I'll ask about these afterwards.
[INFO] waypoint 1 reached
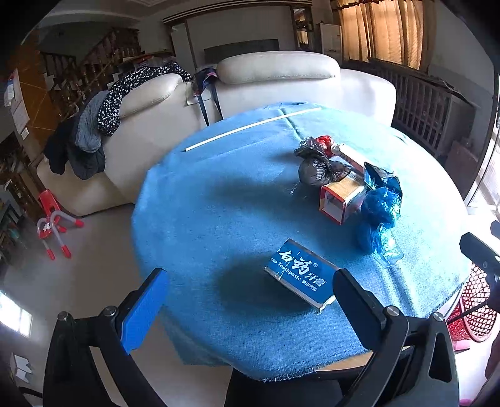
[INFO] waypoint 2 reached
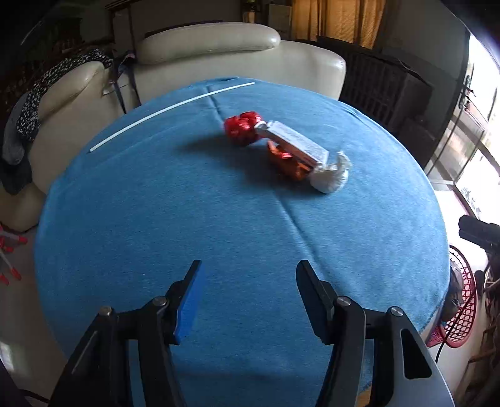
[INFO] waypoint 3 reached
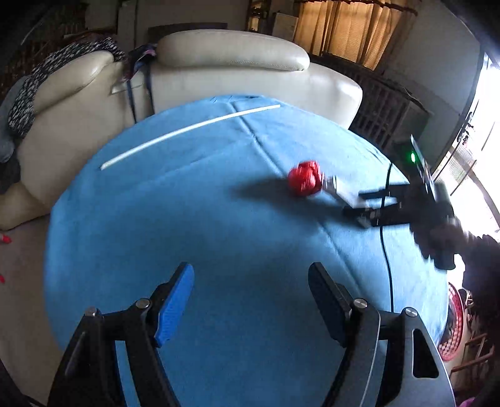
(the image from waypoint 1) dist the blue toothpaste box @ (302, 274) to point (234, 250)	12 cm
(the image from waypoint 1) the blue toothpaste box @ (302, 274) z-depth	20 cm
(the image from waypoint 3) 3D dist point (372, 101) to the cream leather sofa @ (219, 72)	184 cm
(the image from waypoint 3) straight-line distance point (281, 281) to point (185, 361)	14 cm
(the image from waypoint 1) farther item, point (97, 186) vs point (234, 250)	Point (97, 186)
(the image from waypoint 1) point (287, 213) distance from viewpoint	31 cm
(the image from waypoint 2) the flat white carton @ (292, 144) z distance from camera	26 cm
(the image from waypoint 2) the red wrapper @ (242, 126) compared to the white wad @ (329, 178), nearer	The white wad
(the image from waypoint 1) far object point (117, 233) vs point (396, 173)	Point (117, 233)
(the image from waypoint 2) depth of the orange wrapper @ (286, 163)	25 cm
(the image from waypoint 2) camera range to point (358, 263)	19 cm
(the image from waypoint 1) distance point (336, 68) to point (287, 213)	76 cm
